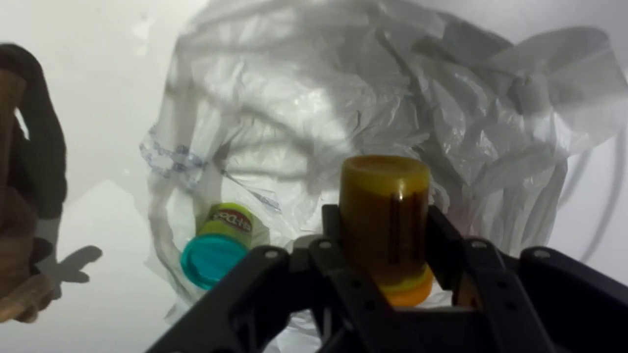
Operator: What is the depth value of point (x=604, y=290)? Roughly is fine. Say it as you would aloud.
Robot: Ten centimetres.
Operator: does the camera sit more than 9 centimetres from point (x=497, y=160)
Yes or no?
Robot: Yes.
Operator: what is distance of point (x=303, y=73) to the camera
Roughly is fine. Say it as you would aloud.
Robot: Twenty-three centimetres.
Operator: Which one is more in the foreground, point (x=150, y=214) or point (x=200, y=330)?
Robot: Point (x=200, y=330).
Operator: Distance of point (x=122, y=264) from the lens? Roughly is fine. Say it as you would aloud.
Robot: Thirty-three centimetres.
